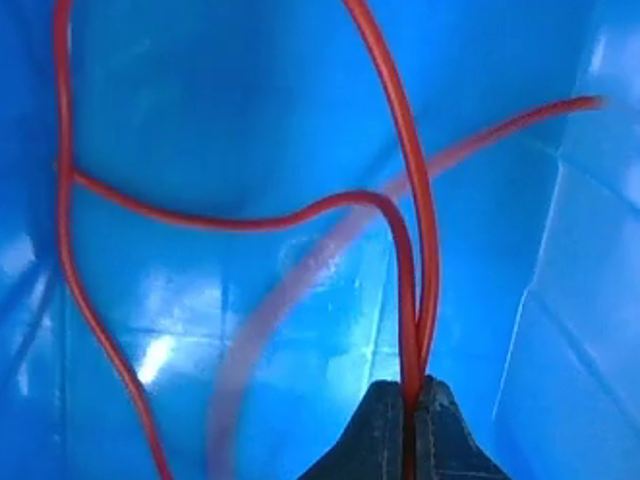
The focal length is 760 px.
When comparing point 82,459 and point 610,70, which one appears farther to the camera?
point 82,459

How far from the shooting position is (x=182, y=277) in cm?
20.7

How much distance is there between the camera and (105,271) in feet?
0.67

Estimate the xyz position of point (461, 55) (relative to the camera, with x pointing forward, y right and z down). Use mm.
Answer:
(190, 35, -46)

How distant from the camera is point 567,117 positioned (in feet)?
0.64

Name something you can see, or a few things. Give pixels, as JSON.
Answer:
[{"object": "single red cable", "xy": [370, 33]}]

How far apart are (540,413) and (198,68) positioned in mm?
123

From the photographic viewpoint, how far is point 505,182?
7.95 inches

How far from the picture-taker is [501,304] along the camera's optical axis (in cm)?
21.5

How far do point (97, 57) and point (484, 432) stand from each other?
151 millimetres

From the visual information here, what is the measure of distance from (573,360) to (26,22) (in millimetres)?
143

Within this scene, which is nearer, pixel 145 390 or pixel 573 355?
pixel 573 355

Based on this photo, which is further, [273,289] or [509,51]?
[273,289]

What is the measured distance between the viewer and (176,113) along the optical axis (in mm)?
192

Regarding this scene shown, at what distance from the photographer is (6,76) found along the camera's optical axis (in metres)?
0.16

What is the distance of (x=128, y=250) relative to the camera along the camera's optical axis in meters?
0.20

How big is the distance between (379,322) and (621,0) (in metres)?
0.10

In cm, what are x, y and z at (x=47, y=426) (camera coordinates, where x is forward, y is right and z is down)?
(20.6, -7.2, 5.0)
